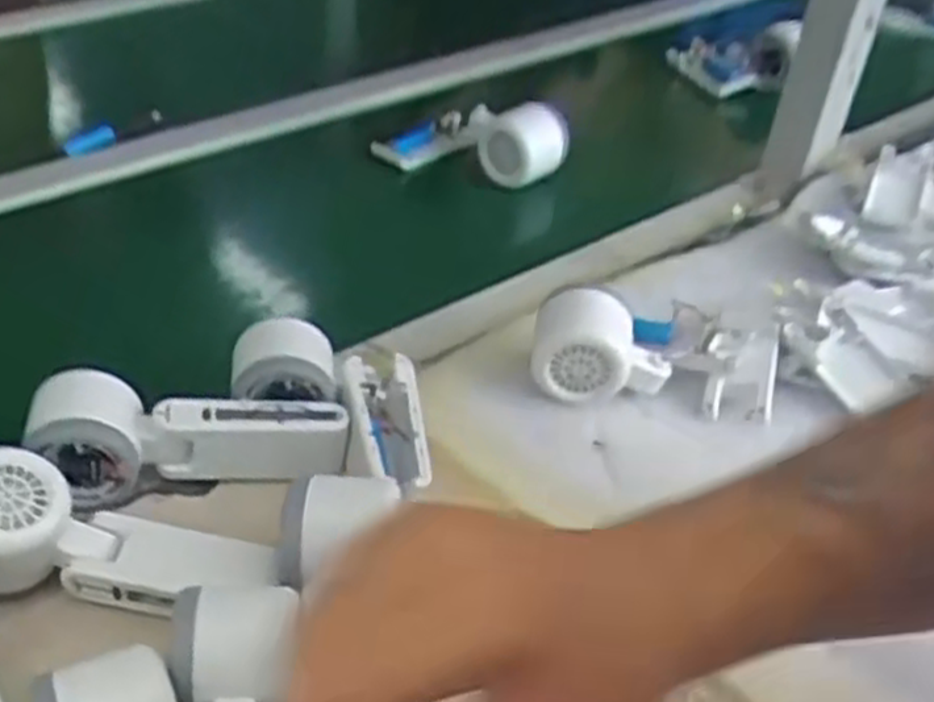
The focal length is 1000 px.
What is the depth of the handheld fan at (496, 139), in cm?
84.8
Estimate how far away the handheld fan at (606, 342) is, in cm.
61.8
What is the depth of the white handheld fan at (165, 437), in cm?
54.2
